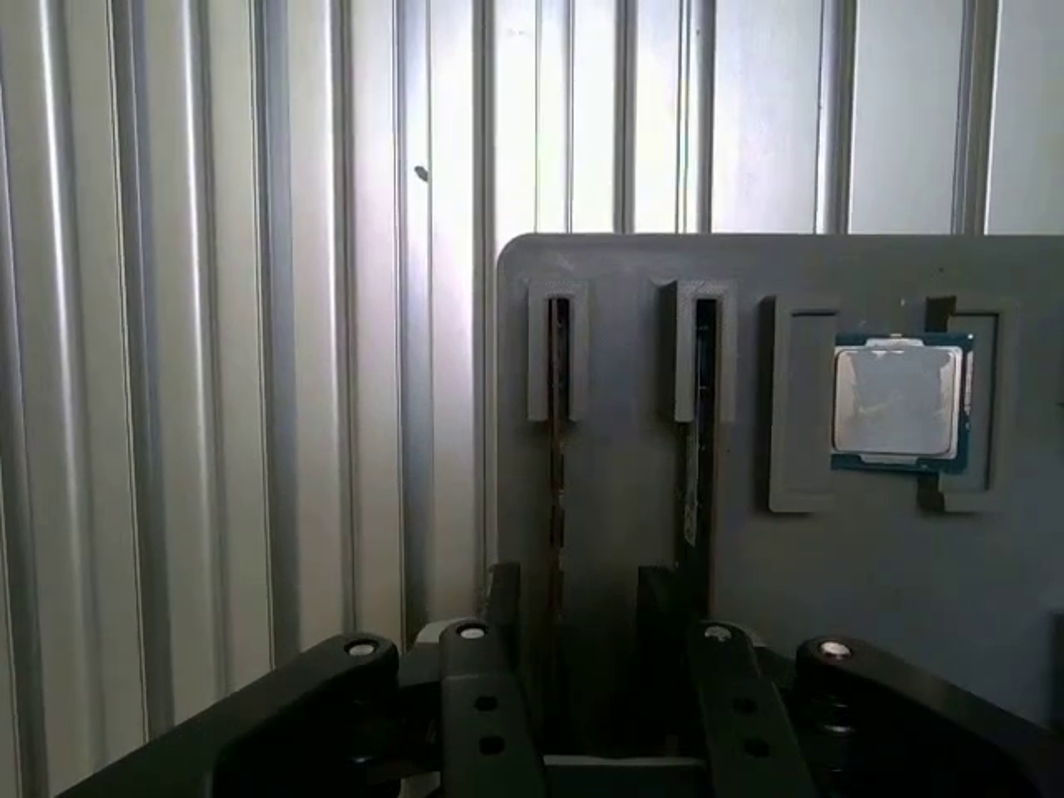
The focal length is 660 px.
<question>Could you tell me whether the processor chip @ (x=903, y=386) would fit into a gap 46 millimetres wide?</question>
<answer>Yep</answer>
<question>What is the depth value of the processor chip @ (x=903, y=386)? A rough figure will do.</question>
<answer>~172 millimetres</answer>
